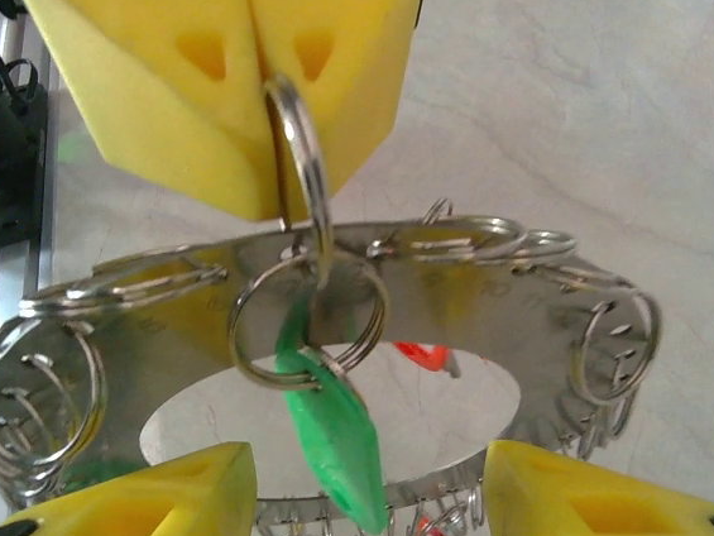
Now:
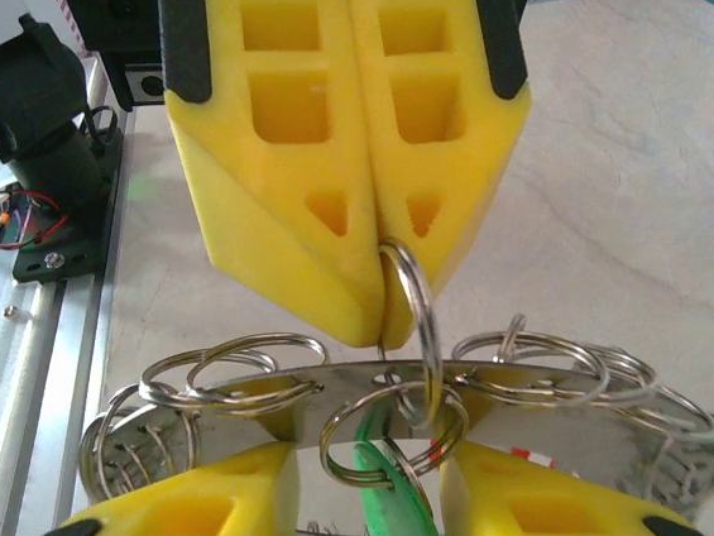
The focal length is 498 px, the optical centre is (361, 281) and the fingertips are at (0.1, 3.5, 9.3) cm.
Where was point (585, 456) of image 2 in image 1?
[520, 349]
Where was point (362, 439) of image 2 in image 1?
[284, 347]
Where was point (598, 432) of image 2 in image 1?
[527, 316]
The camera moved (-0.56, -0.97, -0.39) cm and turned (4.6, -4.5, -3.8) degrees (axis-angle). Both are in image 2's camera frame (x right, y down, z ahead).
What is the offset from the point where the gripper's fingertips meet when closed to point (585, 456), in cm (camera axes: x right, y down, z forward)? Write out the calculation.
Same point in image 1: (520, 349)
Lens distortion: small
Corrected for the turn = (520, 349) rotated by (-4.6, 4.5, 3.8) degrees = (561, 405)
Shift in y = 405 - 456 = -51 px
Pixels from centre = 405 - 281 = 124 px
Depth = (focal length * move down - pixels from centre * move ahead) / shift = (498 * (-0.97) - 124 * (-0.39)) / (-51) = (-483.06 - (-48.36)) / (-51) = -434.7 / (-51) = 8.5 cm
Right of the camera = (x - centre x) * depth / focal length = (585 - 361) * 8.5 / 498 = 3.8 cm
Down from the camera = (y - centre y) * depth / focal length = (456 - 281) * 8.5 / 498 = 3.0 cm
From the fingertips = (right, down, depth) - fingertips = (3.8, 3.0, 8.5) - (0.1, 3.5, 9.3) = (3.7, -0.5, -0.8) cm
Is that point where the fingertips would close? maybe
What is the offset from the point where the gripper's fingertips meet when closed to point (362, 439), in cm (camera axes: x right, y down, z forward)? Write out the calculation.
Same point in image 1: (284, 347)
Lens distortion: small
Corrected for the turn = (284, 347) rotated by (-4.6, 4.5, 3.8) degrees = (317, 383)
Shift in y = 383 - 439 = -56 px
Pixels from centre = 383 - 281 = 102 px
Depth = (focal length * move down - pixels from centre * move ahead) / shift = (498 * (-0.97) - 102 * (-0.39)) / (-56) = (-483.06 - (-39.78)) / (-56) = -443.28 / (-56) = 7.9 cm
Right of the camera = (x - centre x) * depth / focal length = (362 - 361) * 7.9 / 498 = 0.0 cm
Down from the camera = (y - centre y) * depth / focal length = (439 - 281) * 7.9 / 498 = 2.5 cm
From the fingertips = (right, down, depth) - fingertips = (0.0, 2.5, 7.9) - (0.1, 3.5, 9.3) = (-0.1, -1.0, -1.4) cm
Is that point where the fingertips would close? maybe
